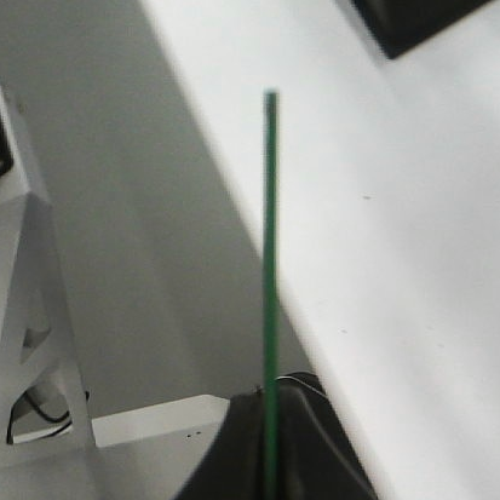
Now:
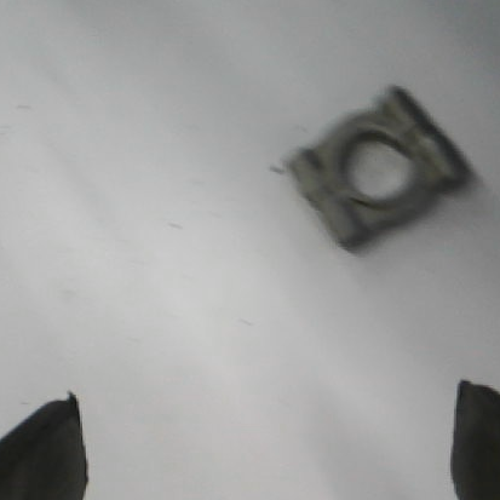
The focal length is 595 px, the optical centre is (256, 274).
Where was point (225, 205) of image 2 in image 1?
out of view
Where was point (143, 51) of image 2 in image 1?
out of view
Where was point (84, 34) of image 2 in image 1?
out of view
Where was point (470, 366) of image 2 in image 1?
out of view
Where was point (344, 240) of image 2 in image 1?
out of view
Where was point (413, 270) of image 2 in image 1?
out of view
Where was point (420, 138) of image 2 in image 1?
out of view
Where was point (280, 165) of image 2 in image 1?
out of view
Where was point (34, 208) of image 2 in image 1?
out of view
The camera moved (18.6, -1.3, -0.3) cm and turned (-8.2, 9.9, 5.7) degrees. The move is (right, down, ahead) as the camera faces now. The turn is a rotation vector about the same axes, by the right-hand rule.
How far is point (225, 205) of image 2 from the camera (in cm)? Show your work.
Same point in image 1: out of view, so can't triangulate
Depth by eye: about 23.9 cm
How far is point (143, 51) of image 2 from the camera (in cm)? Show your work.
Same point in image 1: out of view, so can't triangulate
Depth by eye: about 26.0 cm
